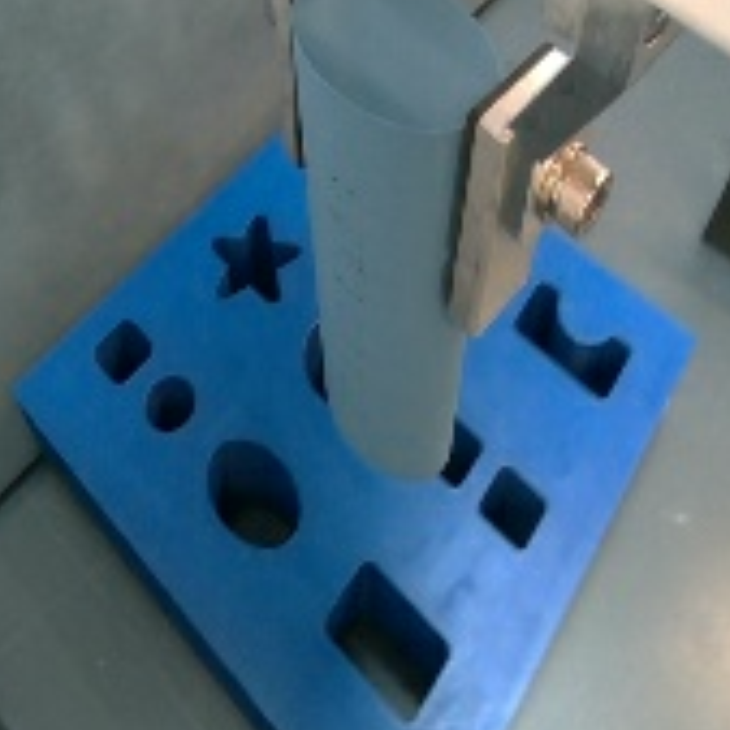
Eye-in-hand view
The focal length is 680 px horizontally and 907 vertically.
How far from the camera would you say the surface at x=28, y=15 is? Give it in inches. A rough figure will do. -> 13
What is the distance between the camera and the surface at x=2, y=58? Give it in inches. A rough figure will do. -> 13
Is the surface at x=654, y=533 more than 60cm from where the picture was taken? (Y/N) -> N
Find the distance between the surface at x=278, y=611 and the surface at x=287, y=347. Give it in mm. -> 94
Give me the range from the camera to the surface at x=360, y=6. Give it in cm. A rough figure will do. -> 12
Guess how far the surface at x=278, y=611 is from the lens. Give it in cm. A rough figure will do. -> 26
